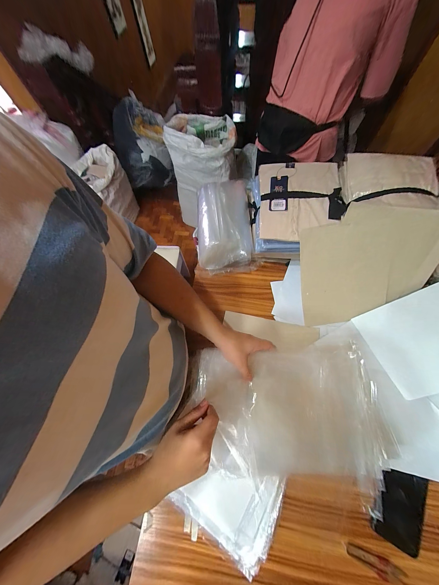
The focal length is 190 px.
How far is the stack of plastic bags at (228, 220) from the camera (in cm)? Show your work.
Edges: (217, 183), (228, 270)
True size: about 28.4 cm
Size in pixels = sqrt((228 - 217)^2 + (270 - 183)^2) = 88 px
Distance = focal length * true size / size in pixels = 190 * 28.4 / 88 = 61.3 cm
